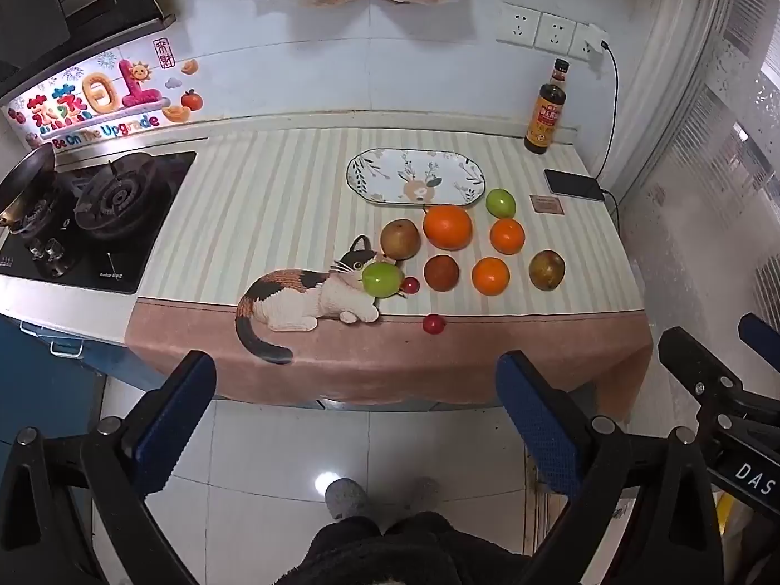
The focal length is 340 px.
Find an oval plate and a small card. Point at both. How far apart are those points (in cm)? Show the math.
Oval plate: at (393, 176), depth: about 68.3 cm
Small card: at (544, 204), depth: about 64.0 cm
Offset in the image plane: about 33.0 cm
Depth offset = 68.3 - 64.0 = 4.3 cm
Distance = sqrt(offset in the image plane^2 + depth offset^2) = sqrt(33.0^2 + 4.3^2) = 33.3 cm
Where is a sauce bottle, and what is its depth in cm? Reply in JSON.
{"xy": [547, 109], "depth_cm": 62.8}
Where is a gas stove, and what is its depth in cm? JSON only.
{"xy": [89, 234], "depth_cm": 64.4}
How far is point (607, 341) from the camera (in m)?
0.46
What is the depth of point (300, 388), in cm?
56.1
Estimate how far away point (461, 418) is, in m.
1.11
